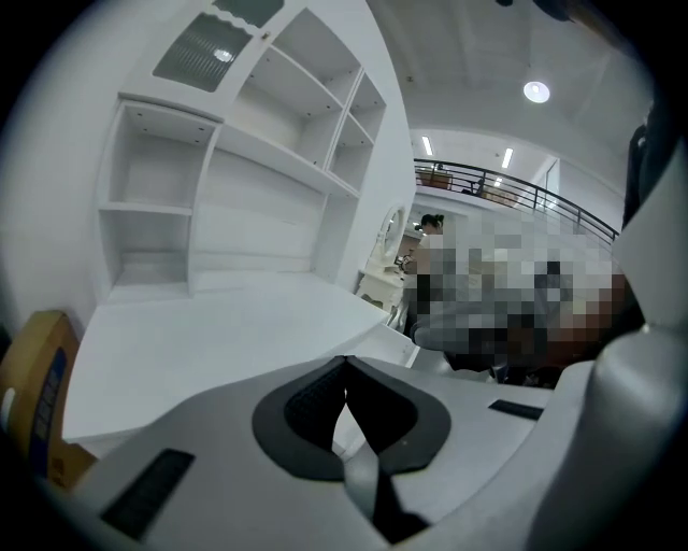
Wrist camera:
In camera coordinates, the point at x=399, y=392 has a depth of 6.1 cm.
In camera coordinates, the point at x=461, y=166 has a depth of 322.8 cm.
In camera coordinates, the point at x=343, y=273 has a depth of 144.9 cm.
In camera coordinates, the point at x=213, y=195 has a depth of 50.7 cm.
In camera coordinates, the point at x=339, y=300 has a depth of 74.6 cm.
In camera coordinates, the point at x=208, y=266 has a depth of 58.1 cm.
